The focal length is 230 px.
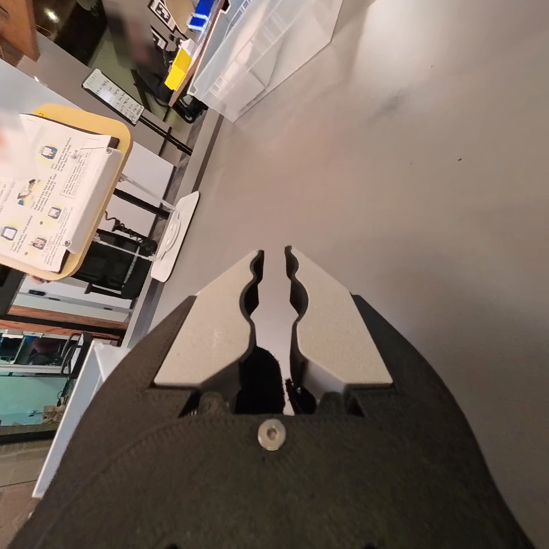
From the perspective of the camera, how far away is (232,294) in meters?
0.095

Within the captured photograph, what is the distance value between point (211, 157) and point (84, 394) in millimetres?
534

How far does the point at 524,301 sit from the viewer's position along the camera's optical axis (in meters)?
0.112

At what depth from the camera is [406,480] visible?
0.043 m

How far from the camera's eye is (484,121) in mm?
149

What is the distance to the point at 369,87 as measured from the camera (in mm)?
237

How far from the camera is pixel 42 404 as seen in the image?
145.04 inches

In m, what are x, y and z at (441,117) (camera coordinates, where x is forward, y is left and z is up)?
(0.171, -0.124, 0.116)

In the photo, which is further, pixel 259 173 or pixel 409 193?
pixel 259 173

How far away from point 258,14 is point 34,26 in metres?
7.363

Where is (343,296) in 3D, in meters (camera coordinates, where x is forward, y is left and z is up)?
(0.094, -0.028, -0.009)

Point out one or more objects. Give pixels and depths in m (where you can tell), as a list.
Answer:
- bare grey table (386, 193): 0.184 m
- clear plastic bin (261, 53)

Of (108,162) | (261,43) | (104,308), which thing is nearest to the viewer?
(261,43)

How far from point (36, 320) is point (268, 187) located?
1.984 m

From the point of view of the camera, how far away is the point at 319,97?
0.297 meters

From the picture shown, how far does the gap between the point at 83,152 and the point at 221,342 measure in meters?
0.590

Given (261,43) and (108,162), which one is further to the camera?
(108,162)

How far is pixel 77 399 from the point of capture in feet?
1.147
